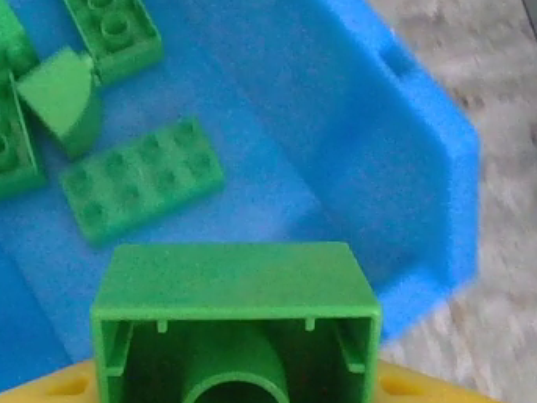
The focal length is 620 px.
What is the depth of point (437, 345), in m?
0.259
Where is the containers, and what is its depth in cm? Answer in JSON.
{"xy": [342, 83], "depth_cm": 20.0}
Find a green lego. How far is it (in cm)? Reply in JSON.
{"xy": [235, 304], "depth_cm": 7.0}
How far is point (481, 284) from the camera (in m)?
0.268
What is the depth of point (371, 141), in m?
0.206
